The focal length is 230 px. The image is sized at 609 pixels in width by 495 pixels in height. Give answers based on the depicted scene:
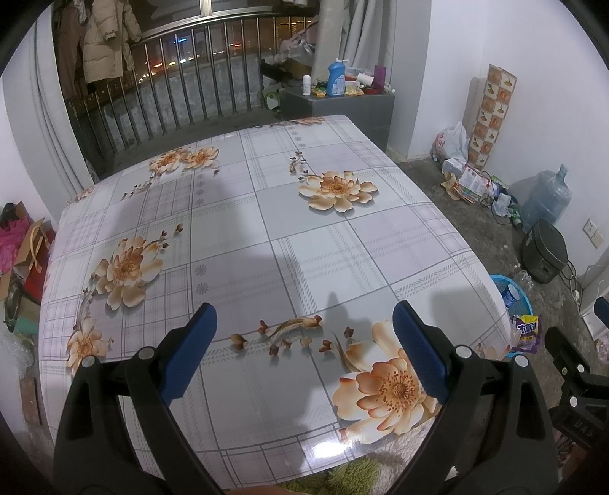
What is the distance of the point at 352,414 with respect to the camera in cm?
14.4

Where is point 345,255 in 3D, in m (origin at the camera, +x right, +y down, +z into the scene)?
(0.043, 0.014, 0.252)

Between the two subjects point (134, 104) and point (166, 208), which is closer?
point (166, 208)

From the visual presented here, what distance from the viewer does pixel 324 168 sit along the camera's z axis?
14.41 inches

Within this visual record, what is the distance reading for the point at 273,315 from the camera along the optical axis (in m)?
0.207

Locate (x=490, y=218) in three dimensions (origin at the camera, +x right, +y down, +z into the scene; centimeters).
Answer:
(99.8, -13.2, 98.0)

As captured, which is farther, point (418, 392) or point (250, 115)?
point (250, 115)

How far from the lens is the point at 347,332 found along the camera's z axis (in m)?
0.194

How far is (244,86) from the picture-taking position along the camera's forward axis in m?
1.858

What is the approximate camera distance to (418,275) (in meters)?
0.232

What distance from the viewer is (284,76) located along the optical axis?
4.630 ft

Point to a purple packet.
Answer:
(526, 332)

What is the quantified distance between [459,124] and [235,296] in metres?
1.617

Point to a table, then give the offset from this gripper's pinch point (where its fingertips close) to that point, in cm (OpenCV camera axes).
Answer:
(236, 213), offset (-9.2, -7.4, 16.7)

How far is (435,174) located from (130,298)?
148.9 cm

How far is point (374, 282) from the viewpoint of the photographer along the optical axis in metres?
0.229

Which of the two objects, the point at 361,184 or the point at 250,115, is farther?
the point at 250,115

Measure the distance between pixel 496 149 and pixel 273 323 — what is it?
1.728m

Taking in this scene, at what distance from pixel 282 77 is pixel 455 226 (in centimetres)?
153.3
